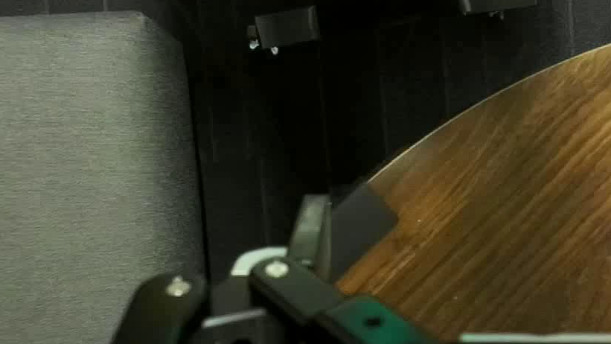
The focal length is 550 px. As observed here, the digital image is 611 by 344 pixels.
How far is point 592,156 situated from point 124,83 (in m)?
0.799

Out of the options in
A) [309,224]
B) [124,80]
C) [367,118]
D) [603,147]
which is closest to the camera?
[309,224]

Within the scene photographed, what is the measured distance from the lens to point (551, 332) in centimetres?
28.0

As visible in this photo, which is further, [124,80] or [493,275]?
[124,80]

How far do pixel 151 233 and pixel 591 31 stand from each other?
98.1cm

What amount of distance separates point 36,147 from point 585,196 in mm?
884

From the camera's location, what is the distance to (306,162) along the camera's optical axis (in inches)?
47.78

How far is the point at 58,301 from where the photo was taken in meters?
0.958

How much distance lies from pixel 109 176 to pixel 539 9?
3.006ft

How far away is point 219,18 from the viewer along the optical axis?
3.916 feet

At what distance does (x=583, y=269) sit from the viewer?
27.5cm

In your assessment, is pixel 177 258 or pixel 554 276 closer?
pixel 554 276

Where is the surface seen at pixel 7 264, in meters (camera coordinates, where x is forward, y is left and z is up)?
(0.956, 0.478, -0.149)

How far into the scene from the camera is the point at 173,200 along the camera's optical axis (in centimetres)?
98.0

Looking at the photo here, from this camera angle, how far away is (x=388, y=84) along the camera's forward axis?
1.170 metres

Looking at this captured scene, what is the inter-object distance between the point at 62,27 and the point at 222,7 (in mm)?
365

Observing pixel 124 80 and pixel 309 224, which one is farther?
pixel 124 80

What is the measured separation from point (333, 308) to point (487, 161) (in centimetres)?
19.8

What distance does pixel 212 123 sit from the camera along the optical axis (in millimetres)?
1224

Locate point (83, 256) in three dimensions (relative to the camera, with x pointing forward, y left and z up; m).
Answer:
(0.956, 0.361, -0.139)

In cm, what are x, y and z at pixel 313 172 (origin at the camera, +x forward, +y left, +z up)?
(121.5, -2.0, -0.1)

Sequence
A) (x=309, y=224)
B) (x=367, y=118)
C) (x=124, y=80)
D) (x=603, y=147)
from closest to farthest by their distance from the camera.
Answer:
(x=309, y=224), (x=603, y=147), (x=124, y=80), (x=367, y=118)

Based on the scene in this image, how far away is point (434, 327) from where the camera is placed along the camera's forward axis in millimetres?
282
